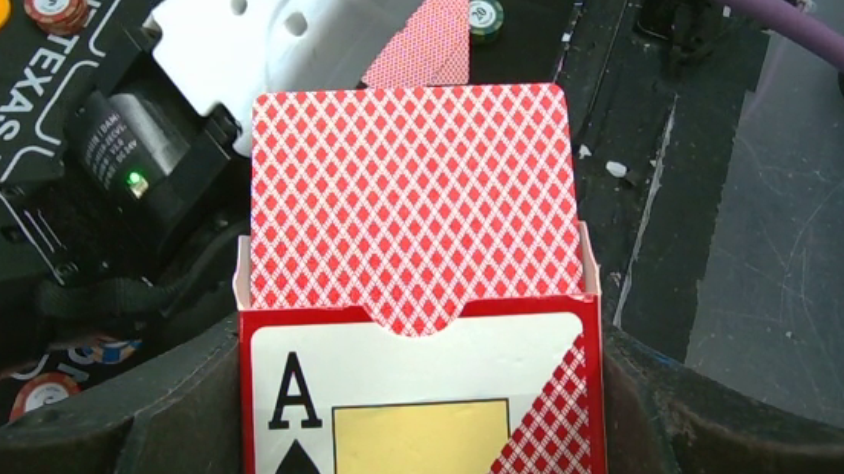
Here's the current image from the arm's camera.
If this photo were cropped to just its right half, would most of the red chip located at (52, 386) survive the crop?
1. yes
2. no

2

Suppose the photo fades out column by column, beginning on the left. Is the red chip located at (52, 386) gone before the middle of the picture?
1. yes
2. no

1

